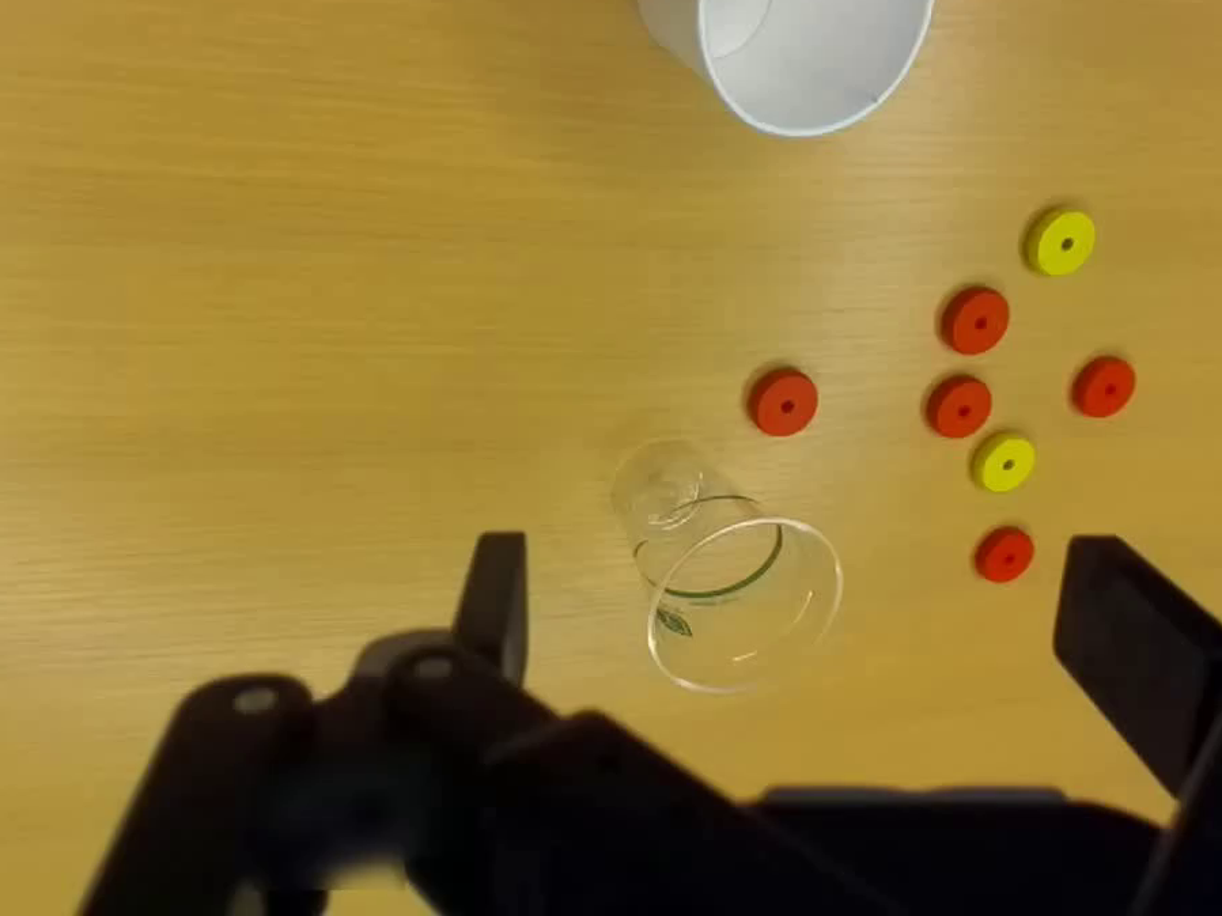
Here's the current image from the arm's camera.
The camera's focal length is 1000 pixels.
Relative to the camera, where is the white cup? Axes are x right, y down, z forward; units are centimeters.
[7.6, -18.1, 43.3]
